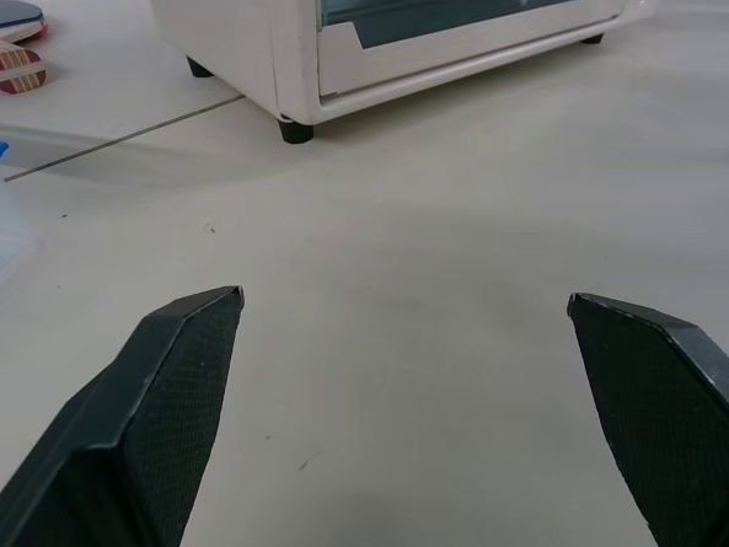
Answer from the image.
Input: Estimate the camera's range to the spot at pixel x=515, y=37. In centimeters, please.
Output: I'd say 31.8 cm.
Input: what is distance of the spot at pixel x=626, y=471 to the camera
In centimeters, please.
Output: 7.9 cm.
Input: Find the depth of the spot at pixel x=108, y=387. In centimeters, please.
Output: 6.2 cm, roughly.
Input: What is the distance between the spot at pixel x=52, y=162 and the spot at pixel x=660, y=540, measured point to point? In centimeters, please.
Output: It's about 32.2 cm.
Input: Which is the far one, the spot at pixel x=178, y=401 or the spot at pixel x=52, y=162?
Output: The spot at pixel x=52, y=162, it's more distant.
Input: Distance of the spot at pixel x=160, y=384 from the lens? In centimeters, please.
Output: I'd say 6.4 cm.
Input: How much distance separates the camera from the spot at pixel x=660, y=540? In centimeters, please.
Output: I'd estimate 7.0 cm.
Input: Find the real distance, not the image one, between the spot at pixel x=626, y=471 and the spot at pixel x=178, y=401. In centimeters, please.
Output: roughly 7.2 cm
